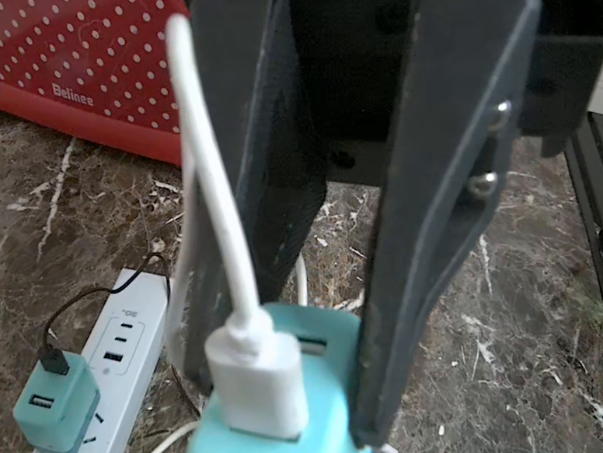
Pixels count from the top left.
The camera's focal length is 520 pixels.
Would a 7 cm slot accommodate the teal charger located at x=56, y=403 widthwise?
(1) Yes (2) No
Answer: (1) Yes
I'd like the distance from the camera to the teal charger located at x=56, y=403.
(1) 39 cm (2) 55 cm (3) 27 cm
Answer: (3) 27 cm
